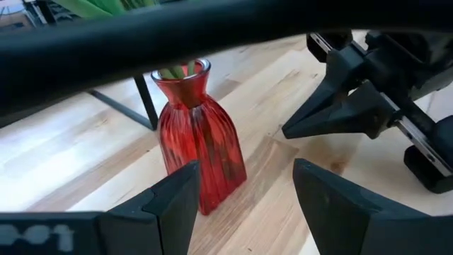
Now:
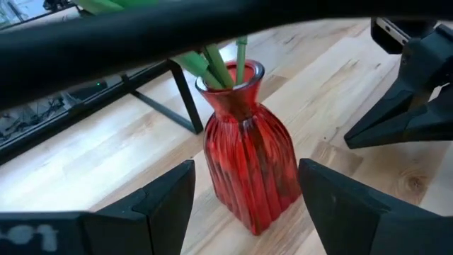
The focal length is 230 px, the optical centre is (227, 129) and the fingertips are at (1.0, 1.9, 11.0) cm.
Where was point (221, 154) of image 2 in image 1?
[174, 141]
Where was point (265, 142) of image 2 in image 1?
[211, 128]
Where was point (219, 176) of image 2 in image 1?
[172, 162]
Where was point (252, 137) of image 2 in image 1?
[200, 124]
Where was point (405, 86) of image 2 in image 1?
[327, 87]
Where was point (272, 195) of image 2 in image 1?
[219, 179]
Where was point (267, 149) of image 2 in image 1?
[213, 135]
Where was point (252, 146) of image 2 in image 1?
[200, 133]
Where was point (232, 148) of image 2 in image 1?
[183, 133]
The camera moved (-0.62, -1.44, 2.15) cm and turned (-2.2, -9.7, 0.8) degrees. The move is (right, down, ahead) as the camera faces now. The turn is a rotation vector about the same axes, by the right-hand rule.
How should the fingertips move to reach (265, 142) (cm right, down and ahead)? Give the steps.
Same point in image 1: (211, 128)
Lens distortion: small
With the camera's turn undone = (211, 128) rotated by (2.2, 9.7, -0.8) degrees = (250, 119)
Parallax in y = 119 − 142 = -23 px
Pixels from centre = 119 − 129 = -10 px
Depth = (focal length × move down − pixels from centre × move ahead) / parallax = (230 × (-1.44) − (-10) × 2.15) / (-23) = (-331.2 − (-21.5)) / (-23) = -309.7 / (-23) = 13.5 cm
Right of the camera = (x − centre x) × depth / focal length = (265 − 227) × 13.5 / 230 = 2.2 cm
Down from the camera = (y − centre y) × depth / focal length = (142 − 129) × 13.5 / 230 = 0.8 cm
Offset = (right, down, depth) − fingertips = (2.2, 0.8, 13.5) − (1.0, 1.9, 11.0) = (1.2, -1.1, 2.5) cm
Is that point where the fingertips would close? no
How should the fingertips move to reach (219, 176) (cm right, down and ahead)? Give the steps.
Same point in image 1: (172, 162)
Lens distortion: small
With the camera's turn undone = (172, 162) rotated by (2.2, 9.7, -0.8) degrees = (212, 153)
Parallax in y = 153 − 176 = -23 px
Pixels from centre = 153 − 129 = 24 px
Depth = (focal length × move down − pixels from centre × move ahead) / parallax = (230 × (-1.44) − 24 × 2.15) / (-23) = (-331.2 − 51.6) / (-23) = -382.8 / (-23) = 16.6 cm
Right of the camera = (x − centre x) × depth / focal length = (219 − 227) × 16.6 / 230 = -0.6 cm
Down from the camera = (y − centre y) × depth / focal length = (176 − 129) × 16.6 / 230 = 3.4 cm
Offset = (right, down, depth) − fingertips = (-0.6, 3.4, 16.6) − (1.0, 1.9, 11.0) = (-1.6, 1.5, 5.6) cm
Is that point where the fingertips would close? no
